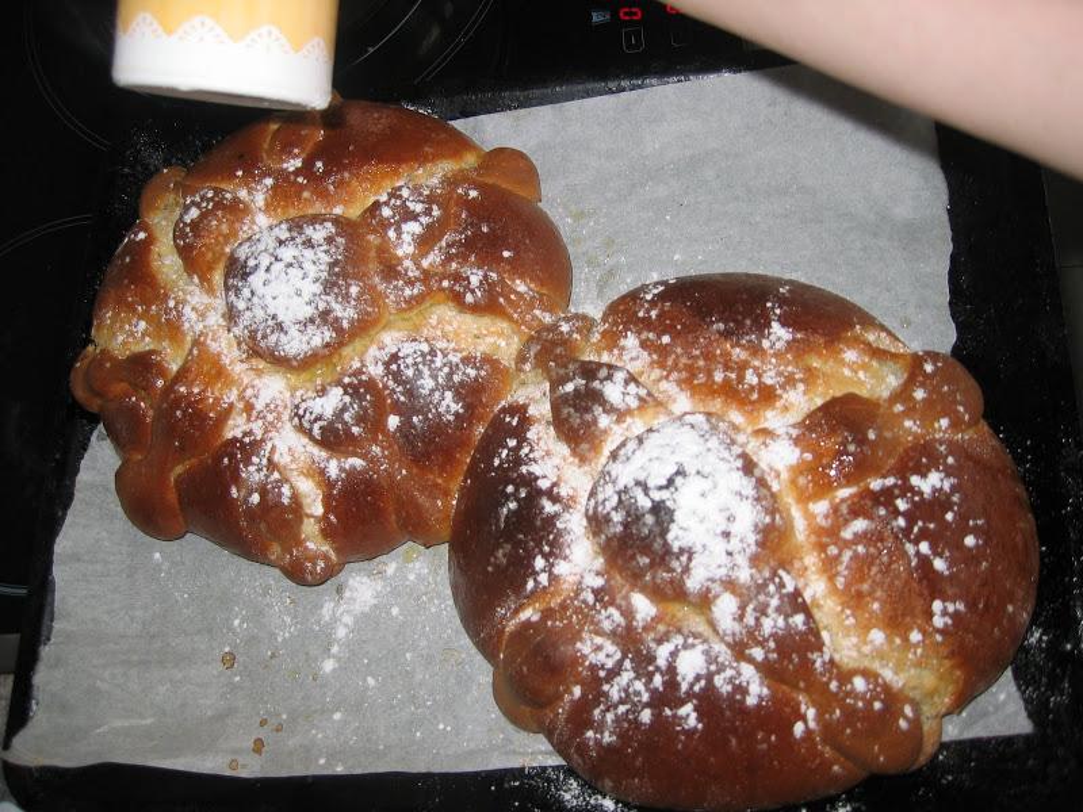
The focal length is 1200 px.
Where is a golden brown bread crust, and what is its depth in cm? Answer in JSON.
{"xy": [320, 333], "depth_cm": 44.7}
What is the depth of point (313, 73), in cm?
37.8
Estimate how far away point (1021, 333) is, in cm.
47.6
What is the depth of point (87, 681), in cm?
50.0
